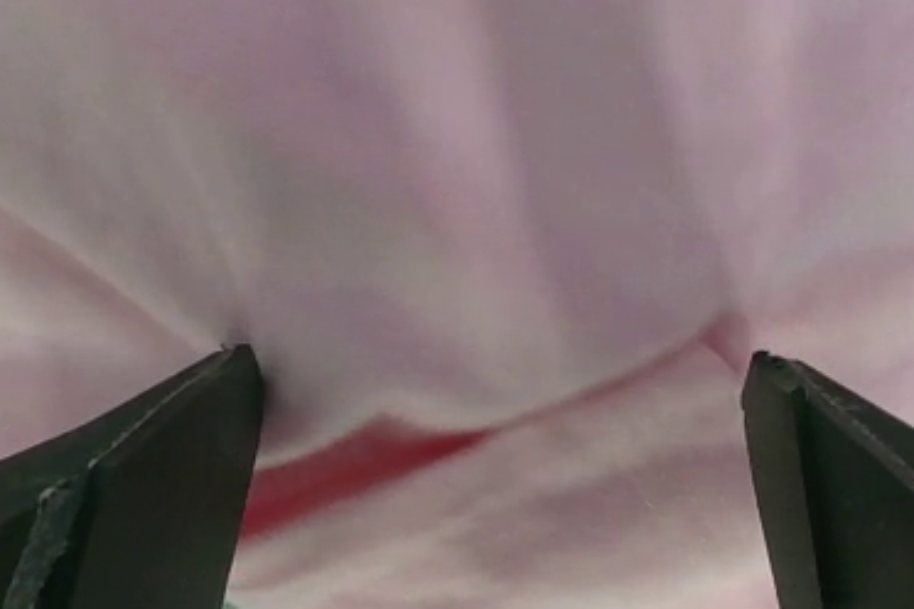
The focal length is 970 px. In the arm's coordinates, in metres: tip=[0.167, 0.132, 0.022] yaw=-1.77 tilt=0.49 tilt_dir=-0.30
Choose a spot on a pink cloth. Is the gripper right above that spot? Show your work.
Pink cloth: pixel (546, 52)
Where the gripper would land: (503, 346)
Offset right in the picture ≈ 0.006 m
Offset up in the picture ≈ 0.049 m
Picture right, in the arm's axes = (cos(yaw), sin(yaw)) = (cos(-1.77), sin(-1.77)) = (-0.198, -0.980)
Picture up, in the arm's axes = (-sin(yaw), cos(yaw)) = (0.980, -0.198)
Move = offset right * picture right + offset up * picture up = 0.006 * (-0.198, -0.980) + 0.049 * (0.980, -0.198) = (0.047, -0.016) m
New position = tip + move = (0.167, 0.132) + (0.047, -0.016) = (0.214, 0.116) m
Length of the move = sqrt(0.047^2 + (-0.016)^2) = 0.050 m
Lined up (within 0.02 m)? 0.050 >= 0.02, so no
